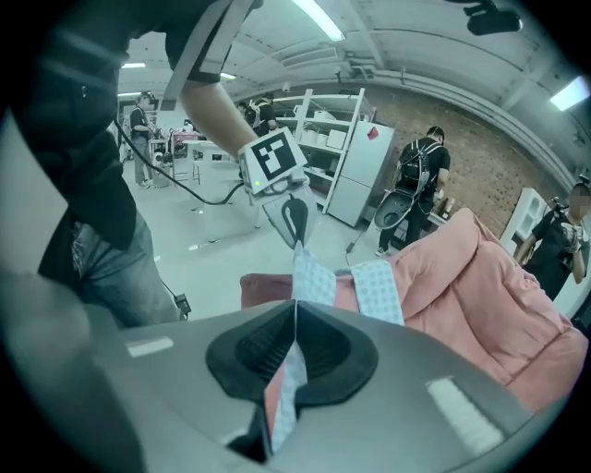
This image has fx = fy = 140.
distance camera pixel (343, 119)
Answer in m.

2.127 meters or so.

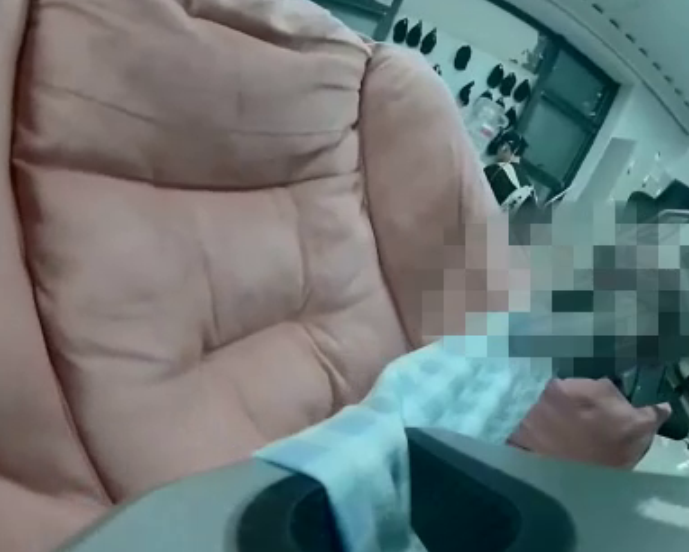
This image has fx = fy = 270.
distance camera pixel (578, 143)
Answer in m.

2.302 meters or so.

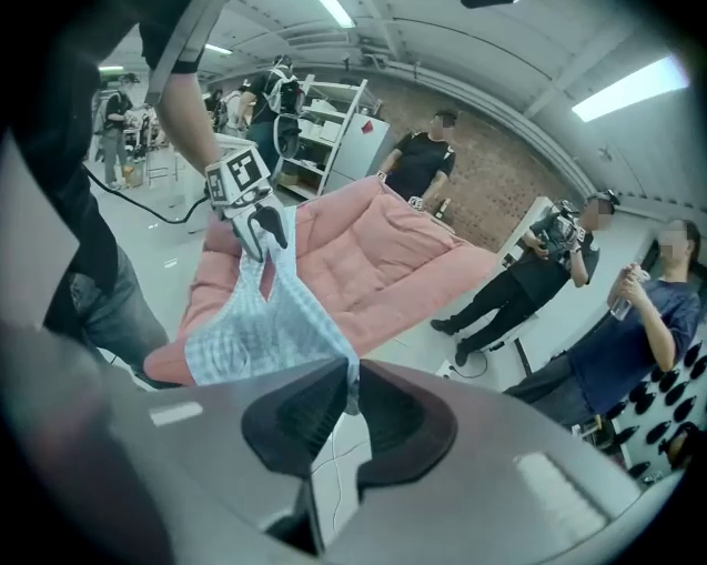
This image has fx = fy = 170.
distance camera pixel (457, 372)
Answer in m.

1.180 meters or so.

